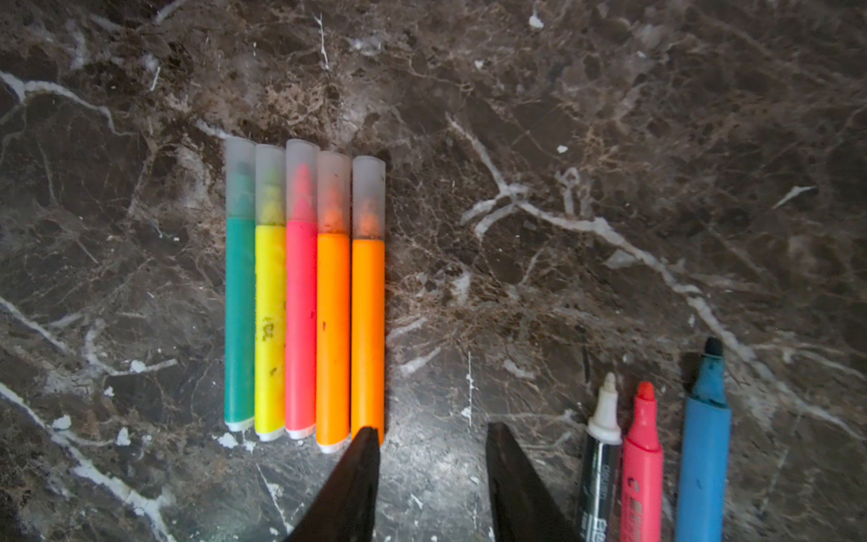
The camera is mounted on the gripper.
Input: Let me check the distance from the orange pen at (332, 162) to the red pen at (642, 448). (in inches) Reply in plain English.
Output: The segment joining the orange pen at (332, 162) and the red pen at (642, 448) has a length of 7 inches.
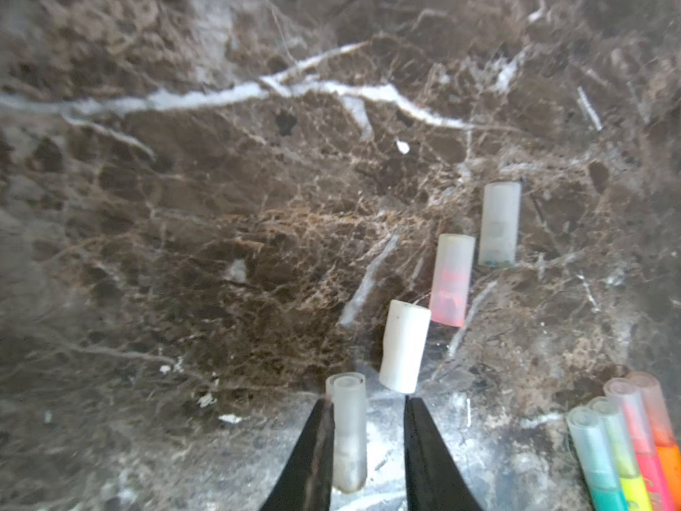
Input: Let me check the distance from the white cap at (408, 319) to the translucent grey pen cap at (501, 193). (in inches) Reply in plain English.
Output: The segment joining the white cap at (408, 319) and the translucent grey pen cap at (501, 193) has a length of 3 inches.
